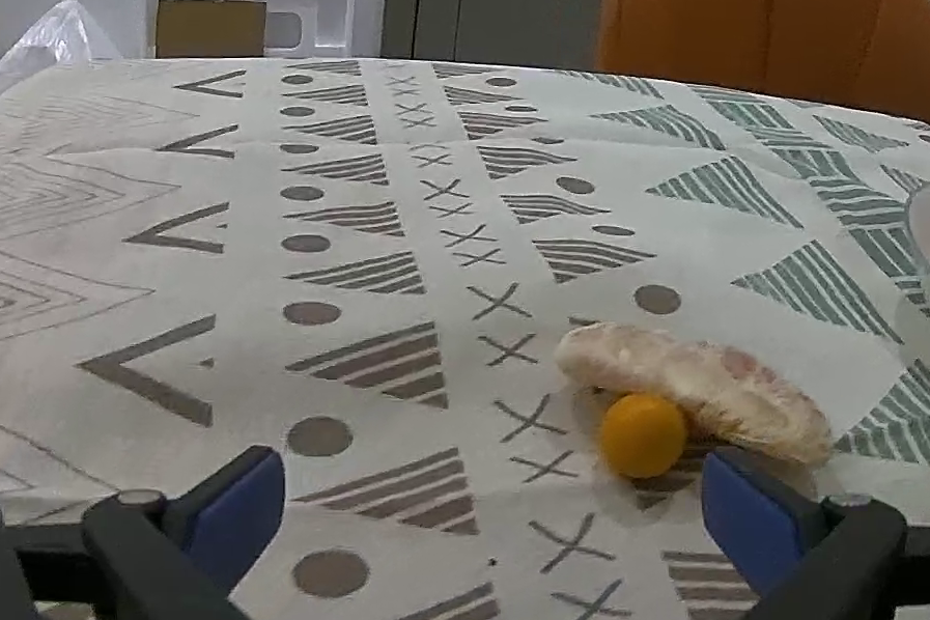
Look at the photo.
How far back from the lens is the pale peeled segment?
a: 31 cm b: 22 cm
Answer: b
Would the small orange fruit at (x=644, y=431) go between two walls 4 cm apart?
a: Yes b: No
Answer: a
